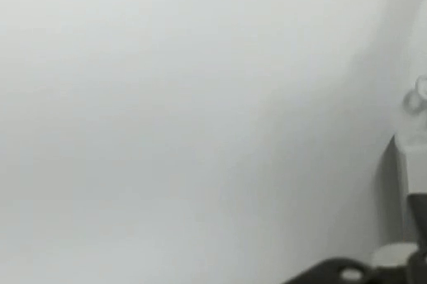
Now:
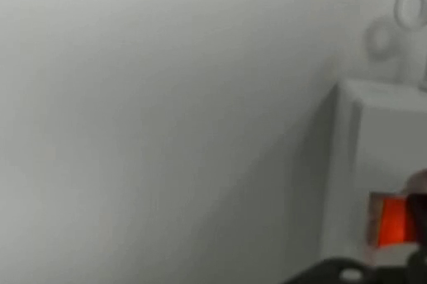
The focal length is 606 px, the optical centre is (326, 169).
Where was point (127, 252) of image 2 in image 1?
hidden
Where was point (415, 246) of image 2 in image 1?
on the gripper
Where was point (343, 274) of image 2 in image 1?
on the gripper
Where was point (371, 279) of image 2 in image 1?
on the gripper
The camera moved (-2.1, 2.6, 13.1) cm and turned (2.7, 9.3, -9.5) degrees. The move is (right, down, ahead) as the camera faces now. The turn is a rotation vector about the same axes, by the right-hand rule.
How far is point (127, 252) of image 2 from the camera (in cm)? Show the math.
Match in image 1: hidden, so can't triangulate
Estimated depth ~ 20.8 cm
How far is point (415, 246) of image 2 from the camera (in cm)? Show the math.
Match in image 1: it moves with the camera, so can't triangulate
Estimated depth ~ 16.4 cm
